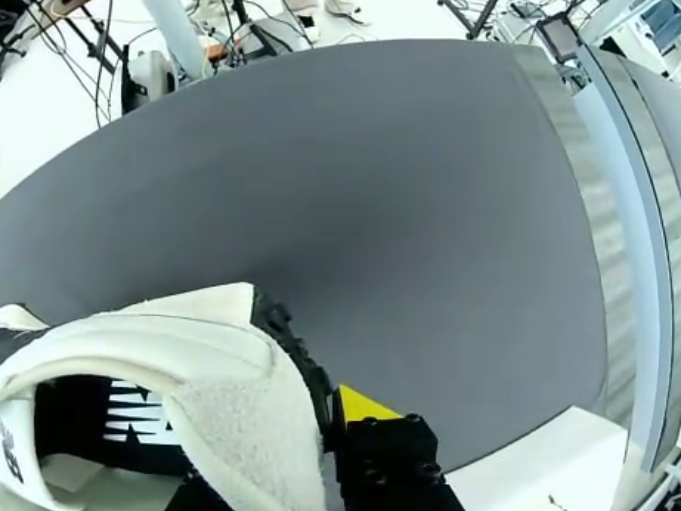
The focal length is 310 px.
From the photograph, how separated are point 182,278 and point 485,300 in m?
0.40

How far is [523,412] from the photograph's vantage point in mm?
375

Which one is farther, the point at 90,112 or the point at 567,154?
the point at 90,112

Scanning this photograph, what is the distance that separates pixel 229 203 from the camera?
38.0cm

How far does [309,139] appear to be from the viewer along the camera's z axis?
1.299ft

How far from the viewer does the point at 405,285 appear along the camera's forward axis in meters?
0.38

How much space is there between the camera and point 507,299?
392 millimetres

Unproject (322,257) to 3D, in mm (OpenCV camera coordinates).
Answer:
(-22, 3, 381)

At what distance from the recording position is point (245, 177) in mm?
385

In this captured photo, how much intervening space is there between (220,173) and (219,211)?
54 millimetres

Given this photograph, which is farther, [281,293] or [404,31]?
[404,31]

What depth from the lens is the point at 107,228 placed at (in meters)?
0.36

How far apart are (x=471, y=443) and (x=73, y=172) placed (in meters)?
0.77

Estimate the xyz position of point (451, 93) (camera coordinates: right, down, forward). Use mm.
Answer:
(177, -253, 422)

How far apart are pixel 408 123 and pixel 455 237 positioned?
0.563 ft

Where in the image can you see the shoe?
[142, 396]

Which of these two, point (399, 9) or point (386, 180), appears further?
point (399, 9)

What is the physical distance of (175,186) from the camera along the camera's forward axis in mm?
377
